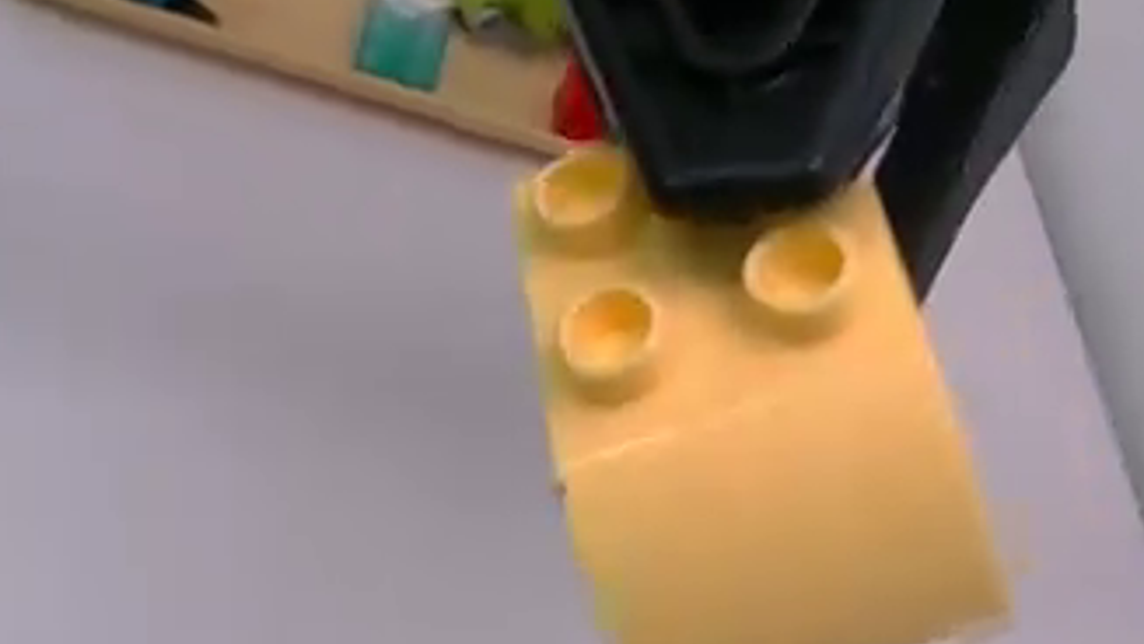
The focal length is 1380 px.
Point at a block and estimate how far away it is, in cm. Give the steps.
Position in the image: (774, 512)
Edges: (555, 453), (929, 349)
Apparent size = sqrt((929 - 555)^2 + (453 - 349)^2) = 388 px
Real size ≈ 3.0 cm
Distance = focal length * real size / apparent size = 1380 * 3.0 / 388 = 10.7 cm
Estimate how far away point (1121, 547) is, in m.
0.58
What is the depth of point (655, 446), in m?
0.10
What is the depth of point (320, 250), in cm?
47.1
